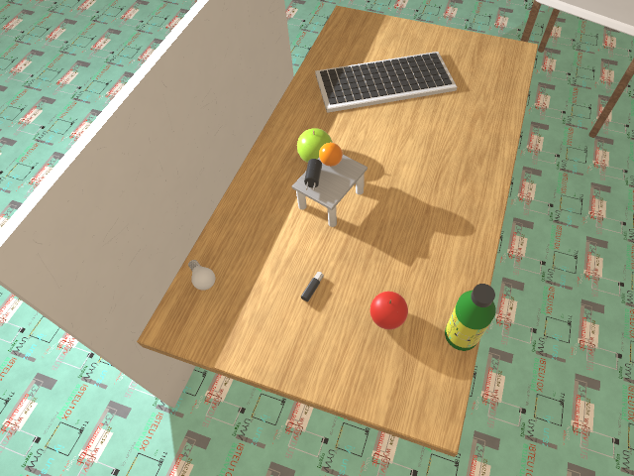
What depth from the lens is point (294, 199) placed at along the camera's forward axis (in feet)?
3.046

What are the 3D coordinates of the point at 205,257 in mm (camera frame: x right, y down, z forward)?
(-199, 35, 871)

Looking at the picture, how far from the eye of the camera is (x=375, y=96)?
3.438 feet

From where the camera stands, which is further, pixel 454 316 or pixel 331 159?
pixel 331 159

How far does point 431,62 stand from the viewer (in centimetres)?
109.6

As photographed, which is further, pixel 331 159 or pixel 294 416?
pixel 294 416

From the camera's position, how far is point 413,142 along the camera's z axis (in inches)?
38.99

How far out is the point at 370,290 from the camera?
0.815 metres

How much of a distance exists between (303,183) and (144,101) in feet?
1.085

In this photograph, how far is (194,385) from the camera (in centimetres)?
140.5

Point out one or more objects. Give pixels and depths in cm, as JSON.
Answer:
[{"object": "bulb", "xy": [201, 276], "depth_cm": 80.7}, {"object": "ball", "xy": [330, 154], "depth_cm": 84.4}, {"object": "keyboard", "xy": [383, 81], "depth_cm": 107.0}, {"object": "bottle", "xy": [471, 317], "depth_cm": 65.4}]

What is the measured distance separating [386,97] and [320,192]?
33.9 centimetres

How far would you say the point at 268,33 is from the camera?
1.292 metres

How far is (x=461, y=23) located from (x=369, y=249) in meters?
1.842

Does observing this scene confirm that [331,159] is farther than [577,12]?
No

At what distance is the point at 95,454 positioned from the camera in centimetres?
132.4

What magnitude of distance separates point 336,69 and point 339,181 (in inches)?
14.82

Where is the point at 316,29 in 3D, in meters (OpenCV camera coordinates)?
(0.000, -0.995, 2.276)
